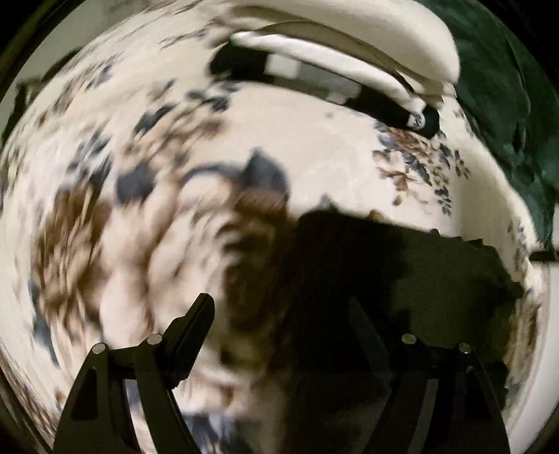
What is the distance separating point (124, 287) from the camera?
0.126 meters

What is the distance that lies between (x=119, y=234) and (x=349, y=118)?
0.253 metres

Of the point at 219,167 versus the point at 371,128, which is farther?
the point at 371,128

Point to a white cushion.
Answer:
(367, 38)

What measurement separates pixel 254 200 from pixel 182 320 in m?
0.106

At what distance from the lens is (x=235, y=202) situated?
0.525 feet

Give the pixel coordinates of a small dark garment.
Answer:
[437,272]

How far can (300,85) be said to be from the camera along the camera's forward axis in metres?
0.195

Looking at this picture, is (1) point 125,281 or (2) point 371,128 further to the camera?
(2) point 371,128

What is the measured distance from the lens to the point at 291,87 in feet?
0.660

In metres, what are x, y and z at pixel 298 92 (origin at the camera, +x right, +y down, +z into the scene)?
(0.019, -0.164, 0.204)

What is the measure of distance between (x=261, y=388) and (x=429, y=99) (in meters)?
0.341

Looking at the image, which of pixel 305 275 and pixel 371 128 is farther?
pixel 371 128

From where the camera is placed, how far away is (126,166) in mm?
152

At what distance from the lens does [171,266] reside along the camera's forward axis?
5.47 inches

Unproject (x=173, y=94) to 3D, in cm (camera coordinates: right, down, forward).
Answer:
(-12.2, -16.1, 18.1)

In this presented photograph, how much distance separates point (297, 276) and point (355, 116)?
191 mm

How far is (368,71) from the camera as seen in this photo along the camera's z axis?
0.161 m

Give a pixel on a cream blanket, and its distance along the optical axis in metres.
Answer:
[332,147], 0.189 metres

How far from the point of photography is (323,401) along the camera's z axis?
123 millimetres
